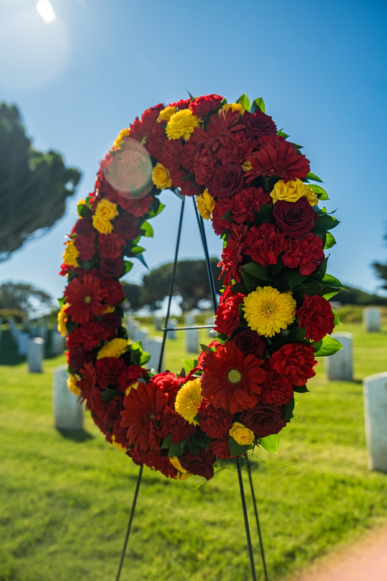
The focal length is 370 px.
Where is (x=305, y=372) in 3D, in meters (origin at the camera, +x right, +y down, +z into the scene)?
(0.42, 0.31, 1.39)

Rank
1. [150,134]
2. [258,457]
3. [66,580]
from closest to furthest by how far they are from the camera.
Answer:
[258,457], [150,134], [66,580]

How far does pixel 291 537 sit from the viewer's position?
2.90 metres

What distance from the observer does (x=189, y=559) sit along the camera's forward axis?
2713mm

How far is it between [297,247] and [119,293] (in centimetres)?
121

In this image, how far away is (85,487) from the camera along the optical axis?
3.68 meters

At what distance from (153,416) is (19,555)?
6.88 ft

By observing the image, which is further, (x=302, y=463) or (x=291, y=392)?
(x=302, y=463)

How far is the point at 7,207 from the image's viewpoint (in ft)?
57.7

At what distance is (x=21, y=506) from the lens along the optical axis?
11.2ft

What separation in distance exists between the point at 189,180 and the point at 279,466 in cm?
345

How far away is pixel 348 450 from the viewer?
433cm

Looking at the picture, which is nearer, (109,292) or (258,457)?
(258,457)

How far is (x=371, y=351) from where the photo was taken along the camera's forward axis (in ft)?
34.8

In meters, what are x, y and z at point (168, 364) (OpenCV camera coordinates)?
(-0.67, 1.94, 9.76)

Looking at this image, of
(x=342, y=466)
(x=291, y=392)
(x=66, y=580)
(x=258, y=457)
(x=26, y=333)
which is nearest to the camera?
(x=291, y=392)

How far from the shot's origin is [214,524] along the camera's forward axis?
121 inches

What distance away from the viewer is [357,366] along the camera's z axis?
8656mm

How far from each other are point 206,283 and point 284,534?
18.5 meters

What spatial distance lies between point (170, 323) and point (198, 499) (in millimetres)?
12431

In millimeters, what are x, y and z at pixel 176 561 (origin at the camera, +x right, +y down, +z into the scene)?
(-125, 1970, 2705)

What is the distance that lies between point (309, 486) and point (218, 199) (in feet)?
10.4

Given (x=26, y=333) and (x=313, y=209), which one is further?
(x=26, y=333)
